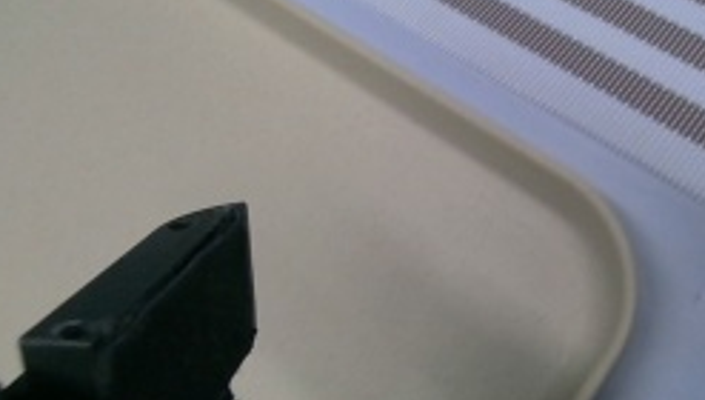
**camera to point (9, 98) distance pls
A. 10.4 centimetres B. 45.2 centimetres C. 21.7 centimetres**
C

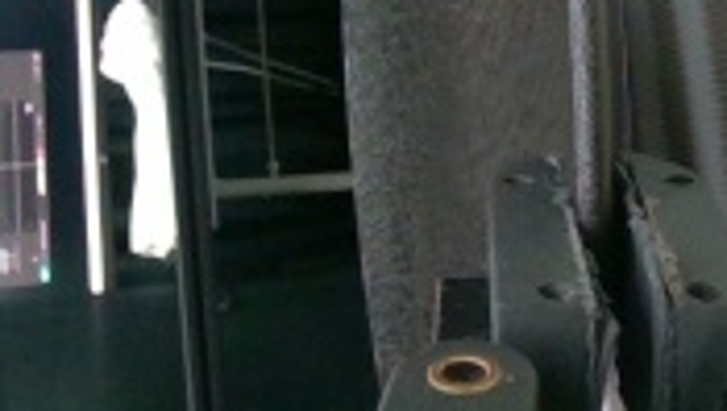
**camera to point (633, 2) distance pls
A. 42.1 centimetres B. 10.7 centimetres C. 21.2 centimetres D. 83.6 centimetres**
C

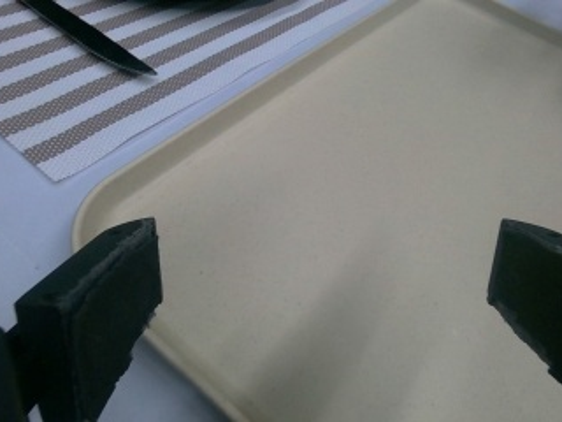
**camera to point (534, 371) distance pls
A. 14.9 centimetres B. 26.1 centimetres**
A

